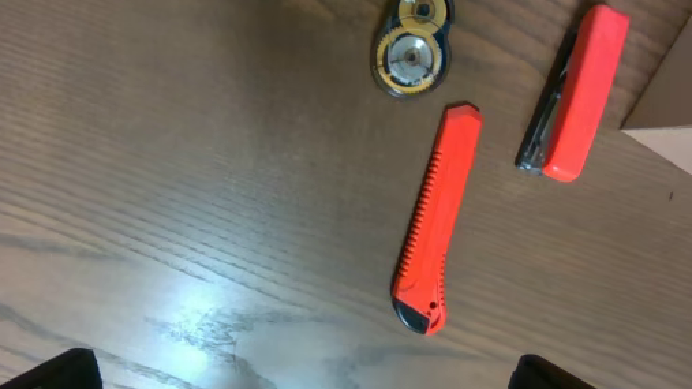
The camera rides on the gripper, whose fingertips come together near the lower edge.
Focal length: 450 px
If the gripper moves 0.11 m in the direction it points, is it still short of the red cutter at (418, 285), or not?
Yes.
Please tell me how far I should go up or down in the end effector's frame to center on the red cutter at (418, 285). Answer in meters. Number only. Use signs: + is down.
0.090
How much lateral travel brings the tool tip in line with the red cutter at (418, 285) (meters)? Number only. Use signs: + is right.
0.075
